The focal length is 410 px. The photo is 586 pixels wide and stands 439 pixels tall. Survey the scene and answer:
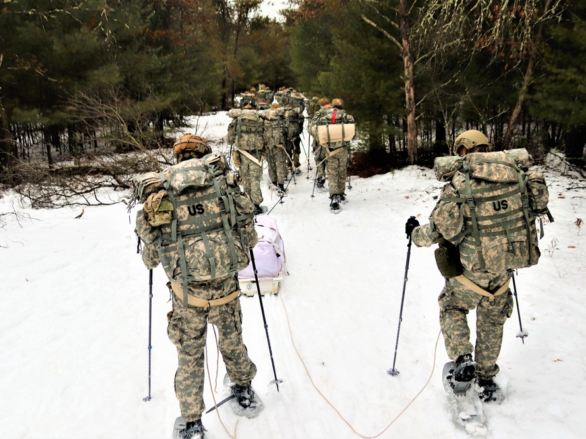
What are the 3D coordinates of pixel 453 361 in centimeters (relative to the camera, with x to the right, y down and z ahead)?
(138, 122, 348)

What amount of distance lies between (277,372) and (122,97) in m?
12.8

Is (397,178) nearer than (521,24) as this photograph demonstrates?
No

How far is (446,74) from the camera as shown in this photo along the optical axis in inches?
427

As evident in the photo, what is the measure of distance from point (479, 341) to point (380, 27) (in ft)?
32.7

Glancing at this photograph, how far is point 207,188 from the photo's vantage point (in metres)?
3.18

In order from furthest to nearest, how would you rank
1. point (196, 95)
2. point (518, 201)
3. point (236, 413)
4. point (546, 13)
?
point (196, 95)
point (546, 13)
point (236, 413)
point (518, 201)

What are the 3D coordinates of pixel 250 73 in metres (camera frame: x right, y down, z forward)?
(-3.93, -13.46, 37.64)

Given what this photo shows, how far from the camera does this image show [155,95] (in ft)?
51.0

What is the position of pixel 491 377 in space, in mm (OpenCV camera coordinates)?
(1753, 1397, 3565)

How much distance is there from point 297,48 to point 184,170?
21087 mm

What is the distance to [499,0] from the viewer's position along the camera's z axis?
8764 mm

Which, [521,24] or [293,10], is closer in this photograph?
[521,24]

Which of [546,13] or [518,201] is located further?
[546,13]

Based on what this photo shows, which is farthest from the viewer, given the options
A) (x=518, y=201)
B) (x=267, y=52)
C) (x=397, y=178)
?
(x=267, y=52)

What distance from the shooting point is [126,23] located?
14977 mm

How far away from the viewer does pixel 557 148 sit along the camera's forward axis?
10185mm

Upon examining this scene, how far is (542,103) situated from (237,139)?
6.32 metres

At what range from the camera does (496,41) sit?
8.63 metres

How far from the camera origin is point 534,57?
28.2ft

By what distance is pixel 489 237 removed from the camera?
10.3 feet

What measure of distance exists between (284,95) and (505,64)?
35.7 ft

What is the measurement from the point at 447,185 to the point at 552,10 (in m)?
5.95
